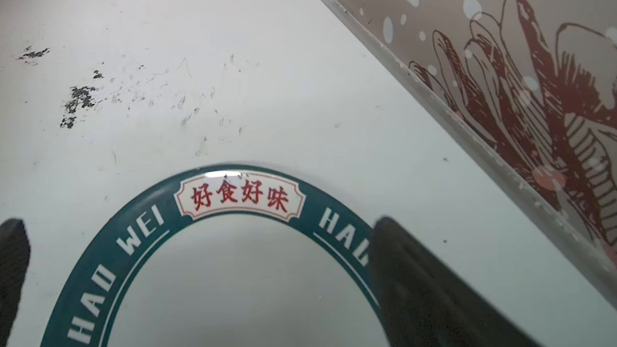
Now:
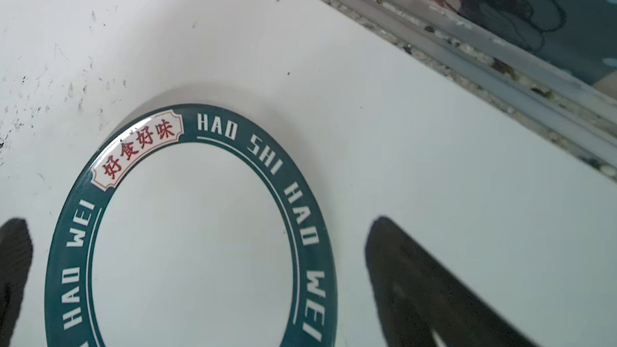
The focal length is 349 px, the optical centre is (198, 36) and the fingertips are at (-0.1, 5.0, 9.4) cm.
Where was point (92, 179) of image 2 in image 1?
[176, 193]
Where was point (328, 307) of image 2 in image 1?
out of view
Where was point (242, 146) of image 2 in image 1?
[368, 279]
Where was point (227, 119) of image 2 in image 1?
[364, 237]
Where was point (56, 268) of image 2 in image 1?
[92, 261]
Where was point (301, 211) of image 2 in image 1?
out of view
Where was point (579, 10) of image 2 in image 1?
out of view
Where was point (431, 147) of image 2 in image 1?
out of view
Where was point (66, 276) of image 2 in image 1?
[99, 275]
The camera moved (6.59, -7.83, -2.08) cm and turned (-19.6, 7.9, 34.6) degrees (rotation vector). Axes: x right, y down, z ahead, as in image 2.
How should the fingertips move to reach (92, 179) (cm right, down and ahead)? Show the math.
Match in image 1: (176, 193)
Lens distortion: small
Without the rotation = (176, 193) rotated by (19.6, -7.9, -34.6) degrees = (186, 71)
Parallax in y = 71 - 179 = -108 px
Pixels from centre = 71 - 36 = 35 px
Depth = (focal length · move down - pixels from centre · move ahead) / parallax = (349 · (-7.83) - 35 · (-2.08)) / (-108) = (-2732.67 - (-72.8)) / (-108) = -2659.87 / (-108) = 24.6 cm
Right of the camera ≈ -7.5 cm
Down from the camera ≈ 9.5 cm
Offset = (right, down, depth) - fingertips = (-7.5, 9.5, 24.6) - (-0.1, 5.0, 9.4) = (-7.4, 4.5, 15.2) cm
Between the fingers? no
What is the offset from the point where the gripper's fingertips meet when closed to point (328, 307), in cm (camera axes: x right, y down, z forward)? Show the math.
Match in image 1: out of view, so can't triangulate
Depth by eye ≈ 17.6 cm
Right of the camera ≈ 6.6 cm
Down from the camera ≈ 12.9 cm
Offset = (right, down, depth) - fingertips = (6.6, 12.9, 17.6) - (-0.1, 5.0, 9.4) = (6.7, 7.9, 8.2) cm
Between the fingers? no
